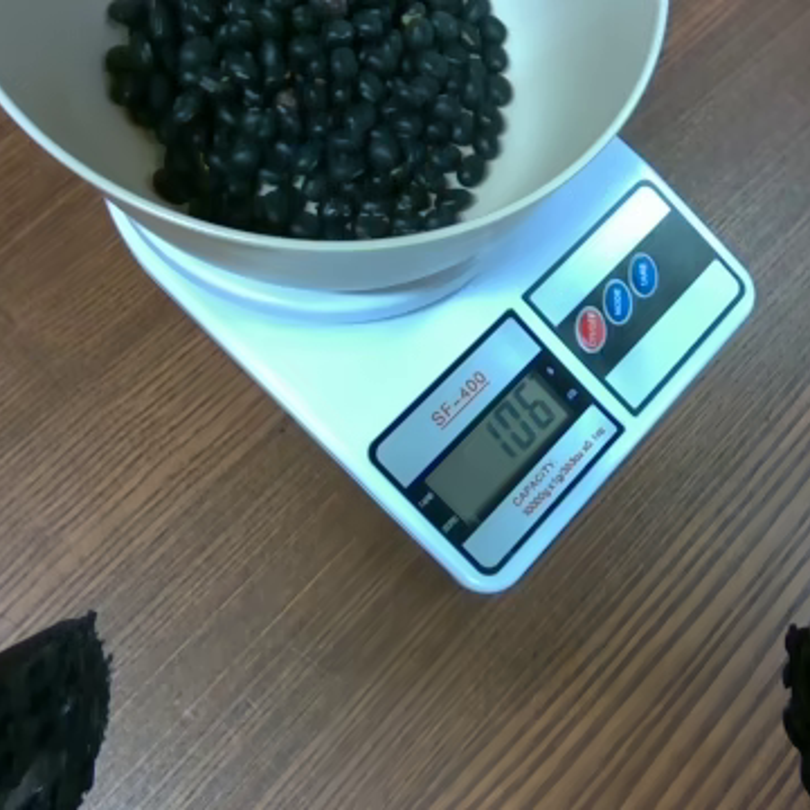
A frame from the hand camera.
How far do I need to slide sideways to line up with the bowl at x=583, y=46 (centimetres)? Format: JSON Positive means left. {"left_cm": -3.6}
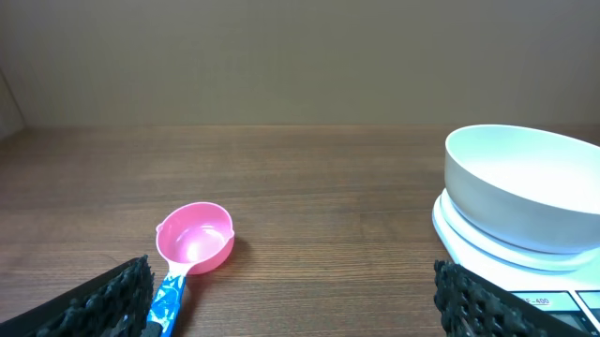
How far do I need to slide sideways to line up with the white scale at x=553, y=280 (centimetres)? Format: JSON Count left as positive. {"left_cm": -22.4}
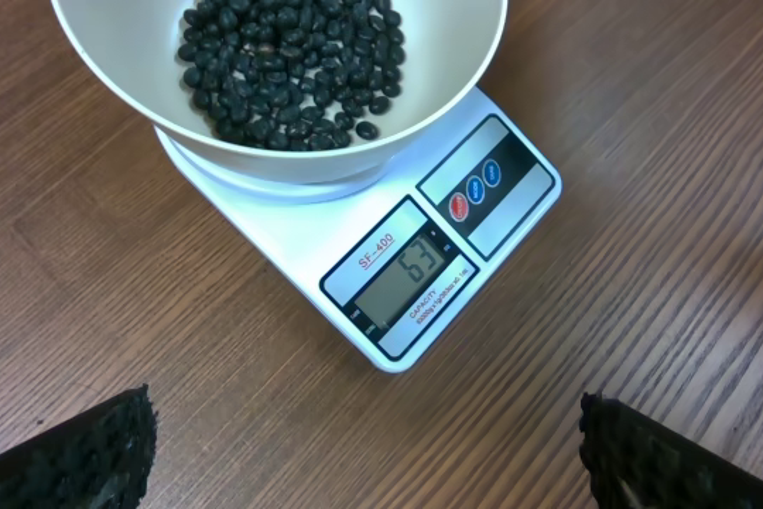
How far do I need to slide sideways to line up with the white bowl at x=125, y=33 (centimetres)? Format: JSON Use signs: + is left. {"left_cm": 10.5}
